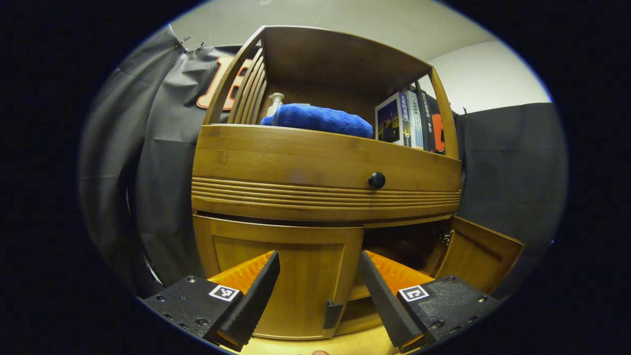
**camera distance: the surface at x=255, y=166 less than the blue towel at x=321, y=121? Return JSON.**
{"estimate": true}

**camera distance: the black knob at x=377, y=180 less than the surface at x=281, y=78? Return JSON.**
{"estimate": true}

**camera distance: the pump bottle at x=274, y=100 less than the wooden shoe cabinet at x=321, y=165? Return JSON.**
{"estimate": false}

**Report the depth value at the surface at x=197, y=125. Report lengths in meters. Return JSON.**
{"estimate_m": 0.451}

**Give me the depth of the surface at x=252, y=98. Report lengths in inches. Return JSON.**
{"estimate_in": 17.6}

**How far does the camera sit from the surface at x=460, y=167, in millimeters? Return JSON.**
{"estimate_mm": 276}

